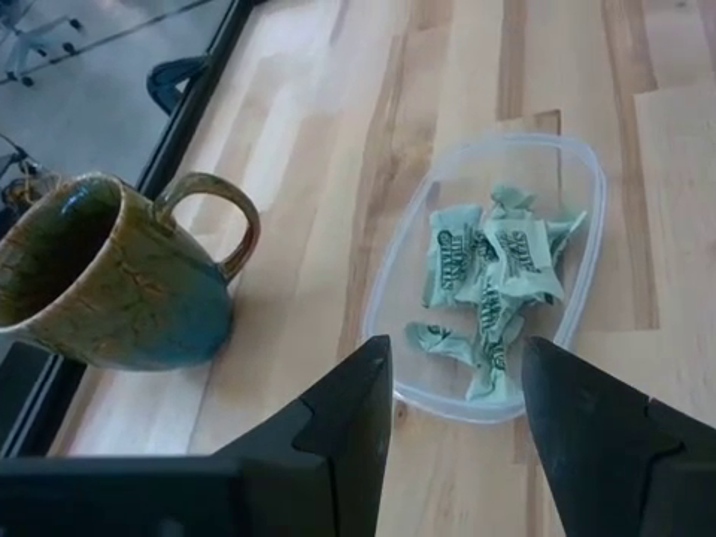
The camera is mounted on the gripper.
Query: The brown mug at (103, 284) sits on which side of the fingers, left or right?
Result: left
Query: How far in front of the end effector tip, along its axis, is the brown mug at (103, 284)? In cm, please. A rough figure will do. Just the number.
Result: 13
